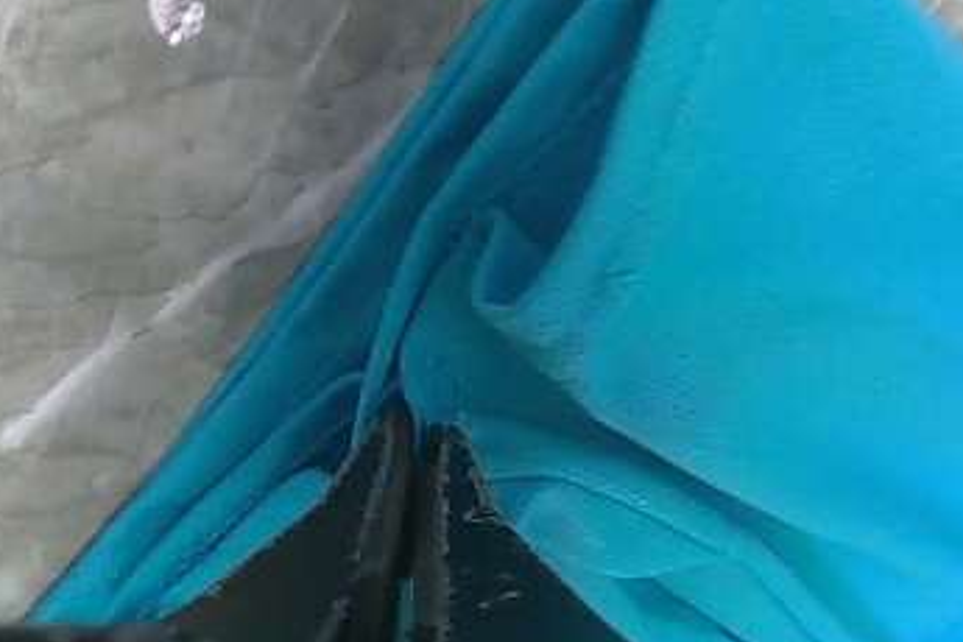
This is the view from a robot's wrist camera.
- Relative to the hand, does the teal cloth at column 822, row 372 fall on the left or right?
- The teal cloth at column 822, row 372 is positioned to the gripper's right.
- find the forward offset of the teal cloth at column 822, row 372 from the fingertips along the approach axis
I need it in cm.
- Projected onto the approach axis, the distance from the fingertips to the teal cloth at column 822, row 372 comes to 3.1 centimetres.
